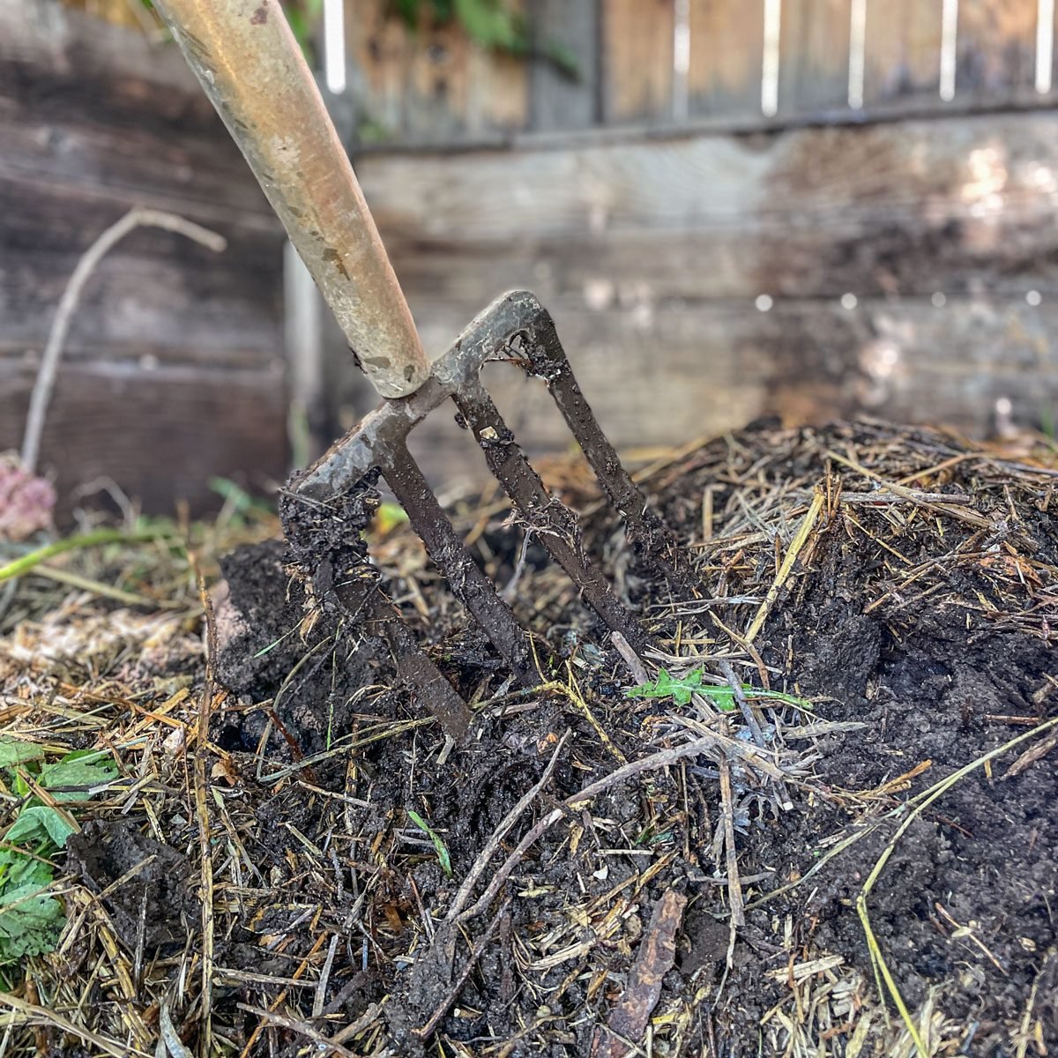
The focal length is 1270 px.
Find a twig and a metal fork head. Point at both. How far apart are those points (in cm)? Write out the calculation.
Twig: pixel (577, 800), depth ~ 68.2 cm
Metal fork head: pixel (507, 462), depth ~ 74.0 cm
Offset across the image ~ 18.8 cm
Depth offset = 74.0 - 68.2 = 5.8 cm
Straight-line distance = sqrt(offset across the image**2 + depth offset**2) = sqrt(18.8**2 + 5.8**2) = 19.7 cm
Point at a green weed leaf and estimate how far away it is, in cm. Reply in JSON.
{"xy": [78, 776], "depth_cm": 70.9}
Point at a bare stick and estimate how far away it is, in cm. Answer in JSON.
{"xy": [75, 297], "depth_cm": 109.6}
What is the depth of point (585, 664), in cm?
75.6
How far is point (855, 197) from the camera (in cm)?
114.6
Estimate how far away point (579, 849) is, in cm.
68.0
